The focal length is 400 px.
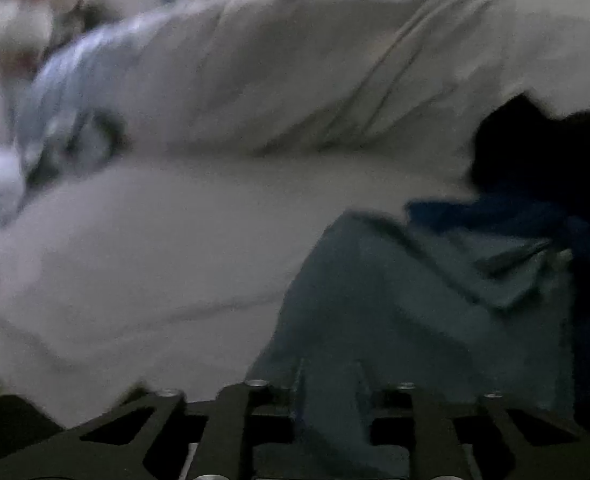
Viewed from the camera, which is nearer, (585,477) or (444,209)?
(585,477)

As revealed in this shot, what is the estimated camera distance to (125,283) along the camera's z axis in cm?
50.2

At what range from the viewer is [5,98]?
1174 mm

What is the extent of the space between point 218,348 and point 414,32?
60.5 centimetres

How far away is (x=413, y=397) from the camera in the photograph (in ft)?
0.280

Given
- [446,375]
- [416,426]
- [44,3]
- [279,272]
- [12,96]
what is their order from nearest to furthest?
[416,426] → [446,375] → [279,272] → [12,96] → [44,3]

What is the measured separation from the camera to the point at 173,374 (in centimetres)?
37.9

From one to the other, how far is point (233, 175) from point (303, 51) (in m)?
0.260

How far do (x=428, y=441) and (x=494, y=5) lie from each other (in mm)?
790

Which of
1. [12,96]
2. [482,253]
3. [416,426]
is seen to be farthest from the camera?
[12,96]

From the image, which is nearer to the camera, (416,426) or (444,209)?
(416,426)

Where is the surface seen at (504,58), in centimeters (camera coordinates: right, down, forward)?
(33.9, -31.1, 56.1)

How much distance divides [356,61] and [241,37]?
0.729ft

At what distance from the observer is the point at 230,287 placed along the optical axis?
0.477 meters

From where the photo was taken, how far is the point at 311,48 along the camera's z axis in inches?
26.62

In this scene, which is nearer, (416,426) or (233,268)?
(416,426)

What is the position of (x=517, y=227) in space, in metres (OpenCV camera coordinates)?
(0.280, -0.020, 0.455)

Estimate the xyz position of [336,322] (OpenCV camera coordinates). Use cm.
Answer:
(3.6, 7.2, 34.9)

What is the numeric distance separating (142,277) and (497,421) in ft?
1.652

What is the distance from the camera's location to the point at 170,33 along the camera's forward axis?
0.756 m

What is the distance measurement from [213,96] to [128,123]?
215mm

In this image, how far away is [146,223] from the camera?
0.617 metres

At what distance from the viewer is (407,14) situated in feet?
2.105
